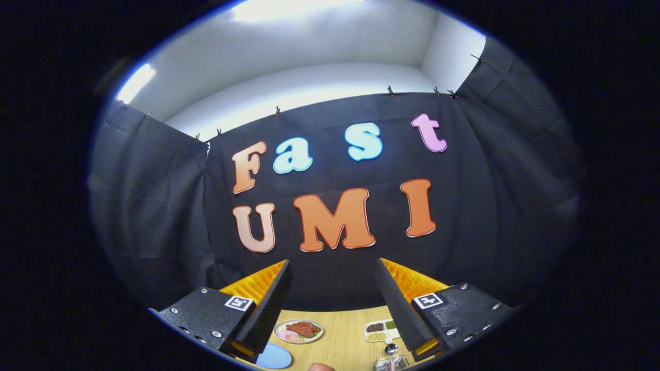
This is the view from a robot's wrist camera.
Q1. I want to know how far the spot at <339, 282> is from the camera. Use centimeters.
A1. 69.5 cm

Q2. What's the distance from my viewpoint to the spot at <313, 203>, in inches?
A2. 31.2 in

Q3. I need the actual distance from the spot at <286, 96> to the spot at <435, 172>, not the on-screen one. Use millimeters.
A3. 1611 mm

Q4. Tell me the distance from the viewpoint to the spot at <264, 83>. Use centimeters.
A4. 158.5 cm

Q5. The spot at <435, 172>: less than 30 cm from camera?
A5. no

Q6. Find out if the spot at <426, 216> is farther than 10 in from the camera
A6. yes

